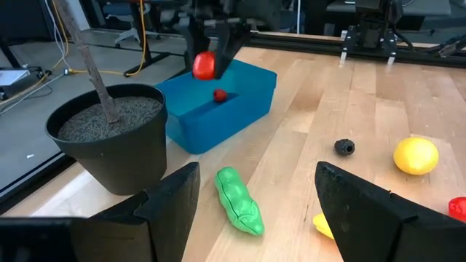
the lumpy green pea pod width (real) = 2.8 cm
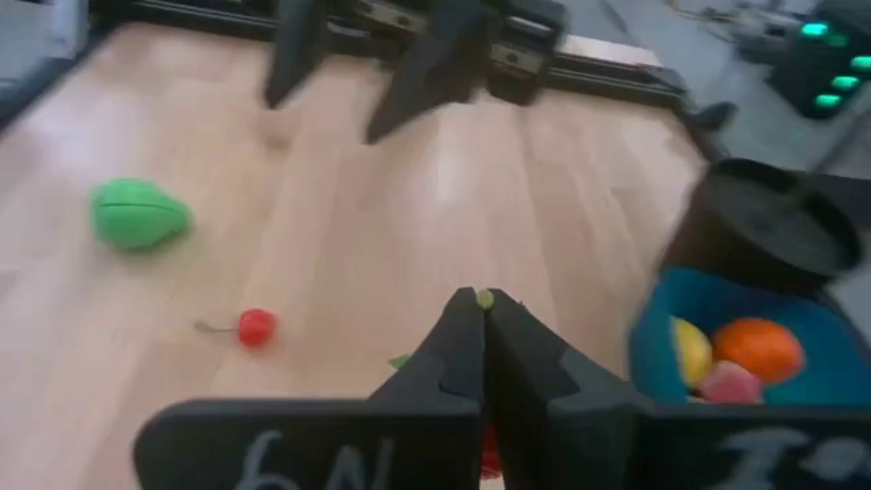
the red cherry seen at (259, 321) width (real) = 2.2 cm
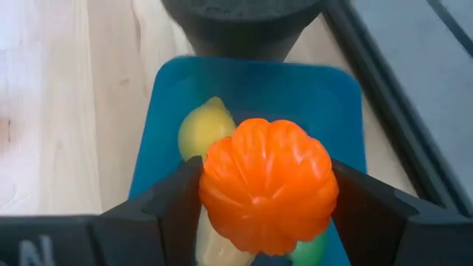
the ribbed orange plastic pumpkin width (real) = 4.7 cm
